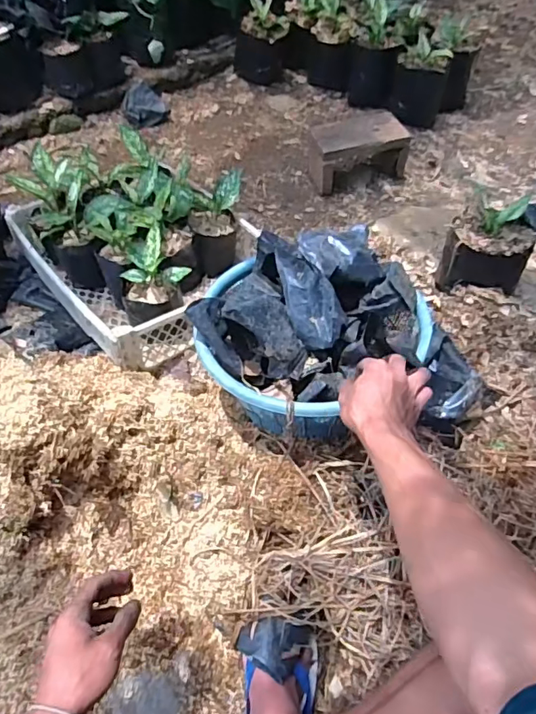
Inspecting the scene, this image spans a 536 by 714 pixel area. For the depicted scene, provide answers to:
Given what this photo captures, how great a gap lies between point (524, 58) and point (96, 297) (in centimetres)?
186.1

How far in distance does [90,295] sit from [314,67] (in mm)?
1175

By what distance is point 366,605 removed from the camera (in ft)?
2.139

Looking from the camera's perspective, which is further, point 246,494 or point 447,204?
point 447,204

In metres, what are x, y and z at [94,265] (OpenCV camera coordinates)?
(-0.362, -0.188, 1.078)

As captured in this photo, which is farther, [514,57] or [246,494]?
[514,57]

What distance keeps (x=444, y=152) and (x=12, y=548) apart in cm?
151.2

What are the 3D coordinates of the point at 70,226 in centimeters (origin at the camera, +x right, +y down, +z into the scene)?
(-40.5, -26.4, 106.3)

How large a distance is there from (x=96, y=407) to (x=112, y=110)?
1.191 meters

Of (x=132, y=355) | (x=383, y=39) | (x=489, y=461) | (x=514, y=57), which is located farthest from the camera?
(x=514, y=57)

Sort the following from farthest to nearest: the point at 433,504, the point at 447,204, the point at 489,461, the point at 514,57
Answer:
the point at 514,57, the point at 447,204, the point at 489,461, the point at 433,504

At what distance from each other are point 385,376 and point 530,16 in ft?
7.993

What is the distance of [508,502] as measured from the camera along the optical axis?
645mm

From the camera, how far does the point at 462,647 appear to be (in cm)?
33.5

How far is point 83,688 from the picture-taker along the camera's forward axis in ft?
1.445

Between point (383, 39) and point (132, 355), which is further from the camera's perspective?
point (383, 39)

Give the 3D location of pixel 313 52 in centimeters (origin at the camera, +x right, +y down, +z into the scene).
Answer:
(15.0, -99.4, 172.4)

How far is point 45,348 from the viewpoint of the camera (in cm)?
95.8

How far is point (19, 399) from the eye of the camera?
2.281 feet

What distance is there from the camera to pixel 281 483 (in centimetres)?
75.9

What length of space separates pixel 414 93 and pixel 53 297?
122.6 centimetres

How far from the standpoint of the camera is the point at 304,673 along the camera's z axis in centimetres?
65.0

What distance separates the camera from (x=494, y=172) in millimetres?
1499
